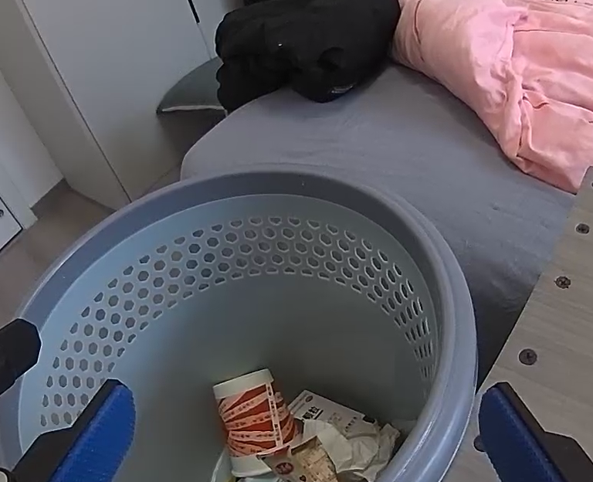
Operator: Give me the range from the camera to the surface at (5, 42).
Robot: 1213 mm
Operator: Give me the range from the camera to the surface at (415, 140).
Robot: 560 mm
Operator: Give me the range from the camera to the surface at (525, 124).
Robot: 475 mm
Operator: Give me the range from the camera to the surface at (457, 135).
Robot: 543 mm
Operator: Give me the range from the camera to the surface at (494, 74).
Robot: 507 mm
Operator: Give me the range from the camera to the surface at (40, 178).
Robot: 1721 mm
